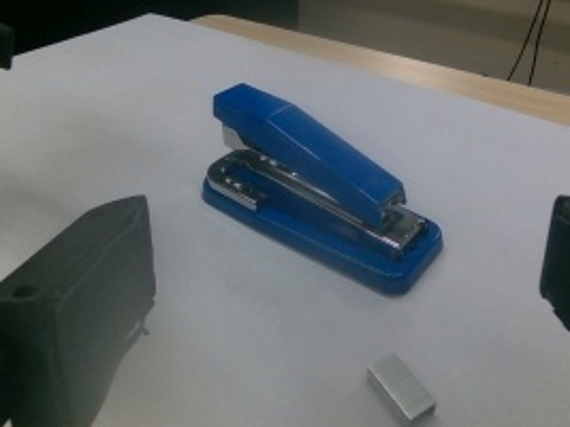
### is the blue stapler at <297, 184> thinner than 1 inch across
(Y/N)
N

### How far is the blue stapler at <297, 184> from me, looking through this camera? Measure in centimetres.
Maybe 24 centimetres.

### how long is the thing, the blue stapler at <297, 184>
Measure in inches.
Best guess, 5 inches.

